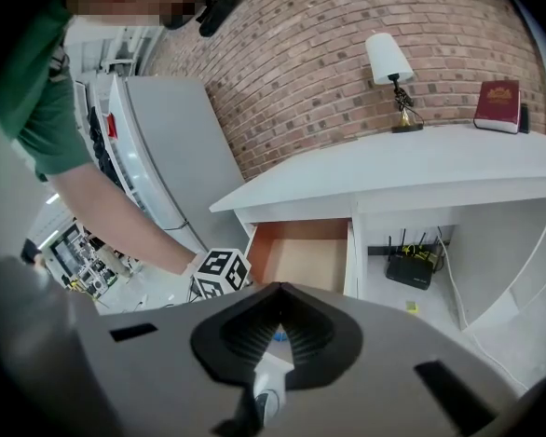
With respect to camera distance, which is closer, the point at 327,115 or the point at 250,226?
the point at 250,226

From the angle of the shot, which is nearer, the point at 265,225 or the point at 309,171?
the point at 309,171

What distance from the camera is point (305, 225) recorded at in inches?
15.46

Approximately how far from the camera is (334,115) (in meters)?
0.544

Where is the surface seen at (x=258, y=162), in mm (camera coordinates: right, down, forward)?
(-100, -379, 914)

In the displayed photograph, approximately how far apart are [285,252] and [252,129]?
76.2 centimetres

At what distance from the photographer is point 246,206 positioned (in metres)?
0.276

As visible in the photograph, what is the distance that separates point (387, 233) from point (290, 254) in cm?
65.9

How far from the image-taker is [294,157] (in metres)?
0.662

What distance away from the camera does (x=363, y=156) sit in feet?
0.847

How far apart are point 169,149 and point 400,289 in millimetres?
1398

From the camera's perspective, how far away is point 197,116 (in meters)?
0.667

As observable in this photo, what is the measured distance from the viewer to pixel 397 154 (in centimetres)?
19.5

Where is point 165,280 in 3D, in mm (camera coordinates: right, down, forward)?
(-1325, 773, 1438)

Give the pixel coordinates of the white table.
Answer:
[428,162]

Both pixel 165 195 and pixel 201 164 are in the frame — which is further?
pixel 201 164

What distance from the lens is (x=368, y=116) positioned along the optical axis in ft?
1.541

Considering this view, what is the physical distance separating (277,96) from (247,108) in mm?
211
